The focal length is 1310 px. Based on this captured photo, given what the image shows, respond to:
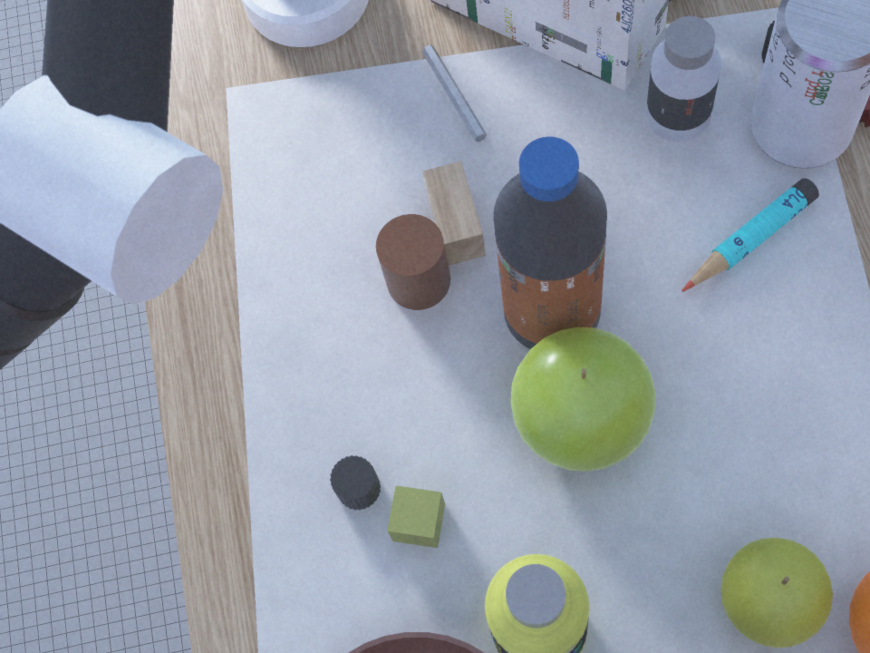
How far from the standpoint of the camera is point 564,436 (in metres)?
0.734

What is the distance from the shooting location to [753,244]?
82.2 centimetres

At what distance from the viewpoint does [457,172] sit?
2.749 ft

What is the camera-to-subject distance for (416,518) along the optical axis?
0.762 meters

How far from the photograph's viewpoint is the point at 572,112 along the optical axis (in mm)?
884

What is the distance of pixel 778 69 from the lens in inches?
30.53

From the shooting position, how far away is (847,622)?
2.443 ft

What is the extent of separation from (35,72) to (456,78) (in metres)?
1.046

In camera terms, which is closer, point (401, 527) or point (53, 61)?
point (53, 61)

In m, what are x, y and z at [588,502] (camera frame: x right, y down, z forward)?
(0.092, 0.105, 0.784)

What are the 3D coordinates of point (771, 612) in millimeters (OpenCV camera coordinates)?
(180, 153, 701)

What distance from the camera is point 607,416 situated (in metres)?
0.729

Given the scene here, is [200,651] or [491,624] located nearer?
[491,624]

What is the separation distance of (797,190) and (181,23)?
44.6cm

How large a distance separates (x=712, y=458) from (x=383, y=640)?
224 millimetres

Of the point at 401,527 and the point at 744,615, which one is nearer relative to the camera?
the point at 744,615

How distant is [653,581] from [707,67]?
31.2cm
